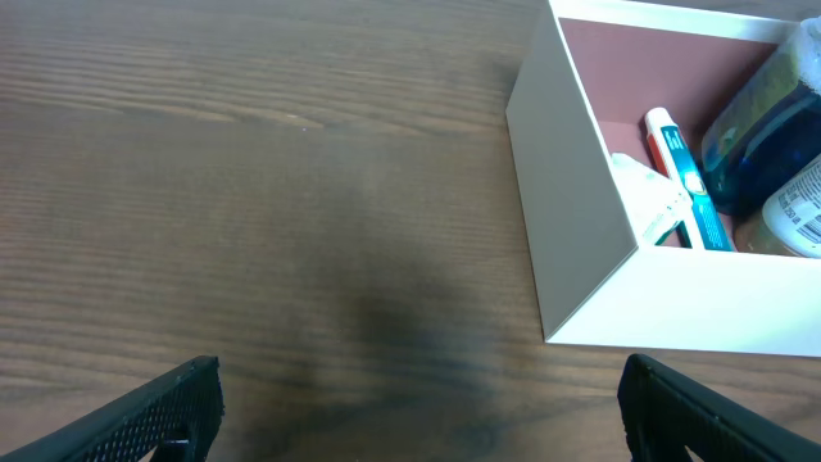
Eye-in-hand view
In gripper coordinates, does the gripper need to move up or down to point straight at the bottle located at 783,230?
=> Down
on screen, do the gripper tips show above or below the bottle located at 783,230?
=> Below
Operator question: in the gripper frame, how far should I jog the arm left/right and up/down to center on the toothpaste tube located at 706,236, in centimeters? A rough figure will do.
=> Right 18 cm, down 4 cm
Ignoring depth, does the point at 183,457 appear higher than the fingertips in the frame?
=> No
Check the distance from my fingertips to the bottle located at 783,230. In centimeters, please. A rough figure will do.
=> 26 cm
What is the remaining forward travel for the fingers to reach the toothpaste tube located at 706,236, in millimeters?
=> 156 mm
